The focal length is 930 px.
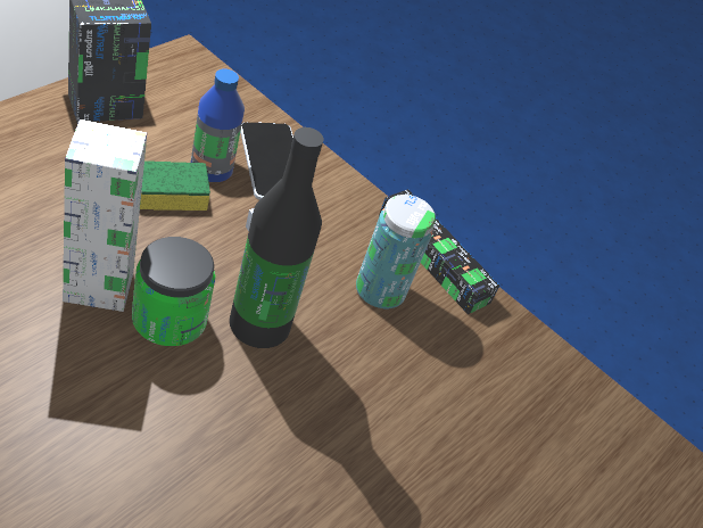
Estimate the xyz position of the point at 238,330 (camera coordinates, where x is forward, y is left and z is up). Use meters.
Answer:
(1.105, 0.135, -0.079)

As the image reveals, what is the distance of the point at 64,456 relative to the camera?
3.147 ft

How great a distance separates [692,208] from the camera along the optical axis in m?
2.75

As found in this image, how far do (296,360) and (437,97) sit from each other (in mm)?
1859

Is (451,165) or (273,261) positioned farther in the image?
(451,165)

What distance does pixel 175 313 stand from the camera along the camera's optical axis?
1.03m

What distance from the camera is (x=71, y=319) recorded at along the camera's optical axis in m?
1.08

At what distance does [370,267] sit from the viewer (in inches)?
45.69

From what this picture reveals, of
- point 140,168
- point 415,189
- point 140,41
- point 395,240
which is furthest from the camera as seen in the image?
point 415,189

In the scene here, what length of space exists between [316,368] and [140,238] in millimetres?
287

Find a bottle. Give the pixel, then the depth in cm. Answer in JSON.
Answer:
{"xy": [218, 126], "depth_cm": 121.4}

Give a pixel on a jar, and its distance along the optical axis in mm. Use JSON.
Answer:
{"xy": [395, 250], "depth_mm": 1118}

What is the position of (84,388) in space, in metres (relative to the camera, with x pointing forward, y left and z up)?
(1.019, 0.294, -0.137)

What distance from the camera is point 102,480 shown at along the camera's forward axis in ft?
3.12

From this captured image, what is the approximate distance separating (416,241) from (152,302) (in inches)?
12.49

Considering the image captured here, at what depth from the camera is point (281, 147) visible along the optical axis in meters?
1.36

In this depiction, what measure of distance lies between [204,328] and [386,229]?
24.7 centimetres

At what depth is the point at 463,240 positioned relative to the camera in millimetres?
2424

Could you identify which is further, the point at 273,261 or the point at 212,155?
the point at 212,155
